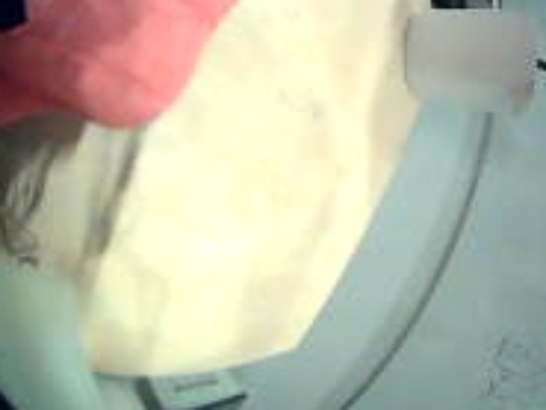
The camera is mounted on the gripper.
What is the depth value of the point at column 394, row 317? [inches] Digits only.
27.7
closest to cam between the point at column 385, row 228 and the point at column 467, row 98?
point at column 467, row 98
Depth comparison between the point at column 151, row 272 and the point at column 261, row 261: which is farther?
point at column 261, row 261
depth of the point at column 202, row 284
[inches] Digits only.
8.2
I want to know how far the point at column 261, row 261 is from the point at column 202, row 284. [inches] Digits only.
2.6
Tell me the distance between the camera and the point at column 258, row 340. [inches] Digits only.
12.5
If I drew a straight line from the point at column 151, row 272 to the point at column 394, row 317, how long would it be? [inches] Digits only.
32.1
